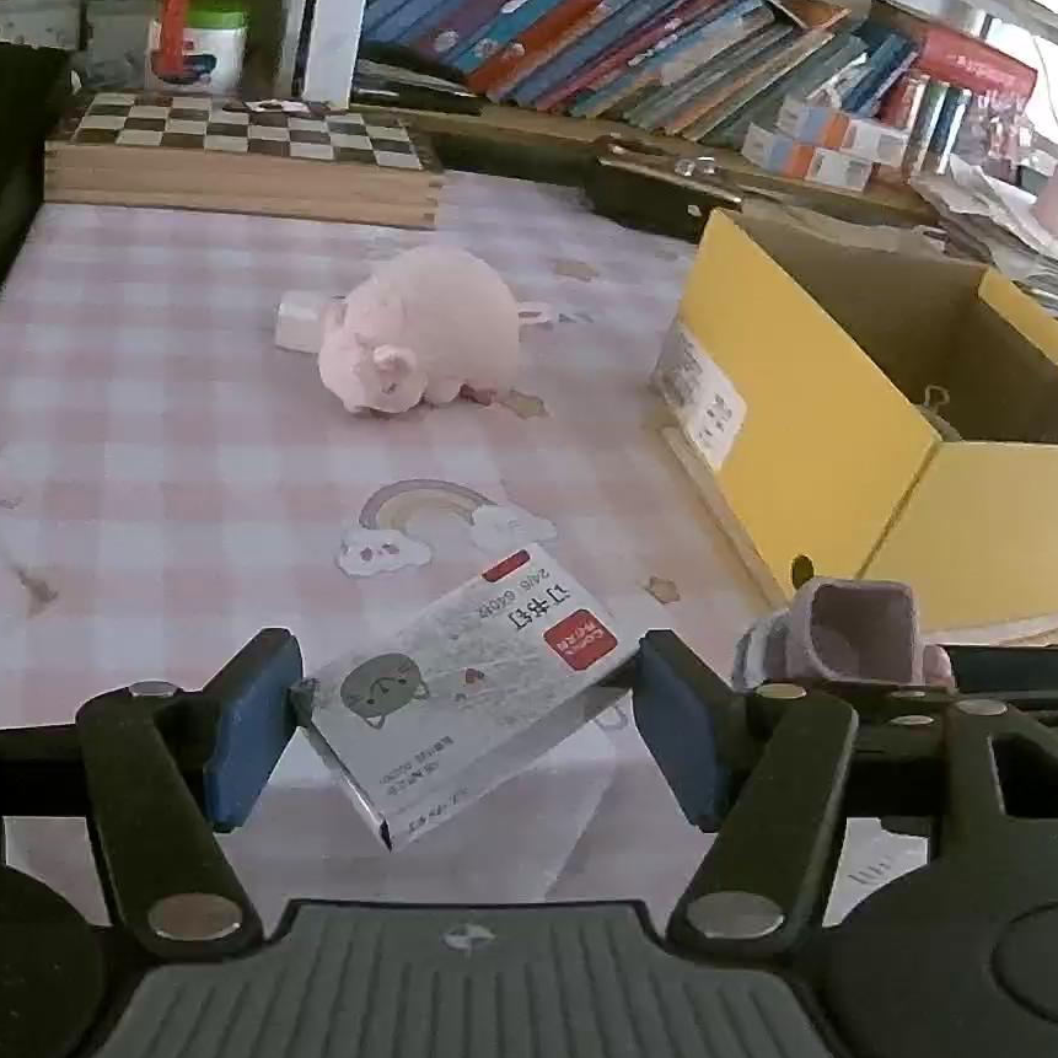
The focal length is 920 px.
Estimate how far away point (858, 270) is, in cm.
52.3
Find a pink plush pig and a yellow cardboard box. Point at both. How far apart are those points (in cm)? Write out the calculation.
Pink plush pig: pixel (433, 328), depth ≈ 43.8 cm
Yellow cardboard box: pixel (801, 366), depth ≈ 40.8 cm
Difference in the image plane ≈ 17.3 cm
Depth difference = 43.8 − 40.8 = 3.0 cm
Distance = √(difference in the image plane² + depth difference²) = √(17.3² + 3.0²) = 17.6 cm
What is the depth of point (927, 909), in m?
0.056
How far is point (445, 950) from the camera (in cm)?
5.7
